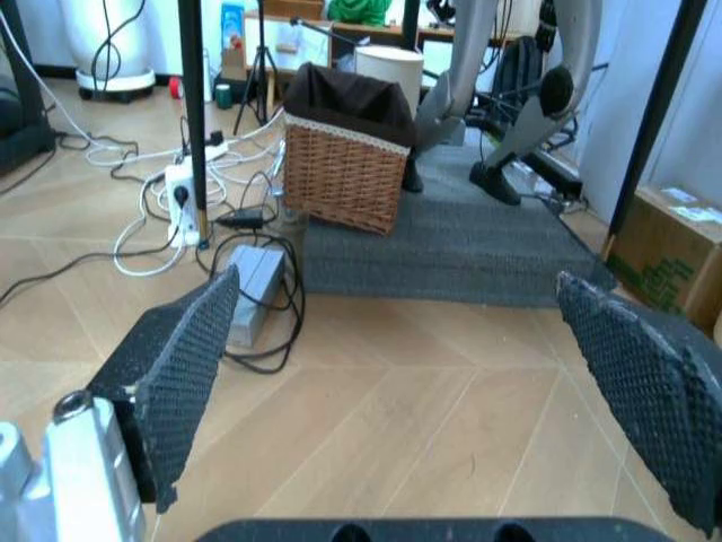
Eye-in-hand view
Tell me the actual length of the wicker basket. Taking its longest dimension, the wicker basket measures about 0.286 m.
